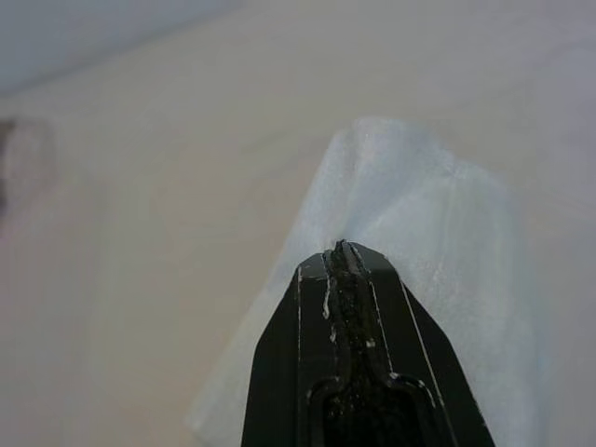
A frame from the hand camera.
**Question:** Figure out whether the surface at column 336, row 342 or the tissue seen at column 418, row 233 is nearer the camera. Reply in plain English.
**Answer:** The surface at column 336, row 342 is closer.

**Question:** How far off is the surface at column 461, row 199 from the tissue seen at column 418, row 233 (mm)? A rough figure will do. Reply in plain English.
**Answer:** I'd say 36 millimetres.

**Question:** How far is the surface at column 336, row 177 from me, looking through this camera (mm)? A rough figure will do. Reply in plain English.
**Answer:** It's about 125 millimetres away.

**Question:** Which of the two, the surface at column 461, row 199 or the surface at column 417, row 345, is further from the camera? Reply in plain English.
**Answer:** The surface at column 461, row 199 is further.

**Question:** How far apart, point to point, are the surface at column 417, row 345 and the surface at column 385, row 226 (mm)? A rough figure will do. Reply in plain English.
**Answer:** Around 55 millimetres, point to point.

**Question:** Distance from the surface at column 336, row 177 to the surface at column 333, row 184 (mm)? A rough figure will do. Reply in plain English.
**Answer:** Roughly 3 millimetres.

